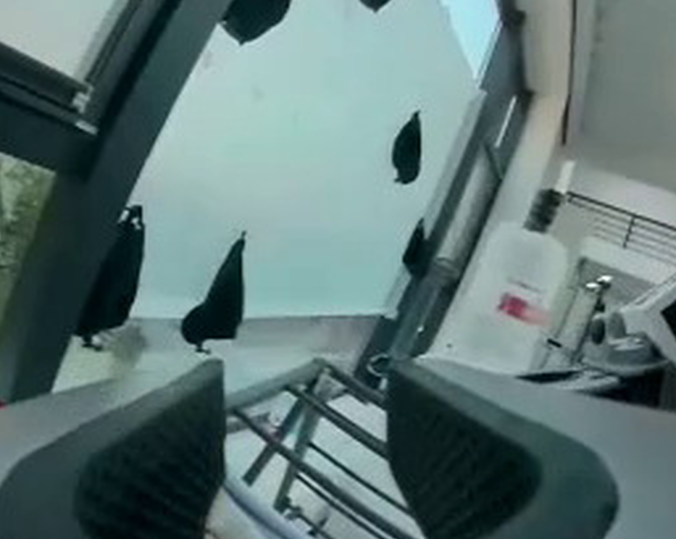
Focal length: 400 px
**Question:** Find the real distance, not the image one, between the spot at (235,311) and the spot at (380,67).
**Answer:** 81.7 centimeters

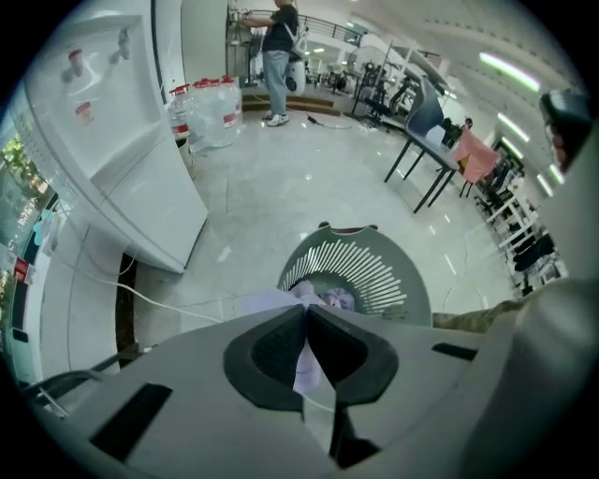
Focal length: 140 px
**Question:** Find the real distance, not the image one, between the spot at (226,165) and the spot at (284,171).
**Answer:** 39.3 centimeters

